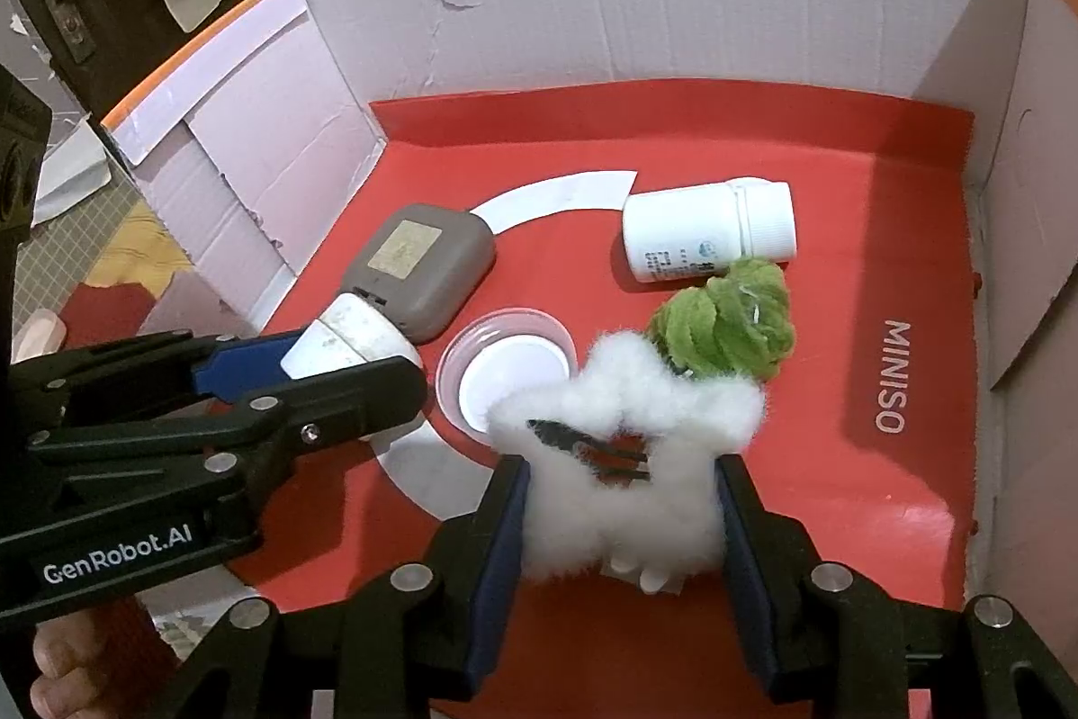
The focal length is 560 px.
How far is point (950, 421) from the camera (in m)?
0.12
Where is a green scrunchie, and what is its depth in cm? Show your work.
Position in the image: (725, 319)
Edges: (669, 366), (789, 300)
Size in the image = sqrt((789 - 669)^2 + (366 - 300)^2) = 137 px
Actual size ≈ 3.4 cm
Depth = focal length * actual size / size in the image = 560 * 3.4 / 137 = 13.9 cm
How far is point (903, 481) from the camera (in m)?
0.12
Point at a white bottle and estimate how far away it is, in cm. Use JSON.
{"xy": [707, 233], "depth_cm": 14.8}
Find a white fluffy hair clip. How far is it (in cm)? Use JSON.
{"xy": [631, 449], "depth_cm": 13.1}
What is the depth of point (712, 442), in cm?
12.2
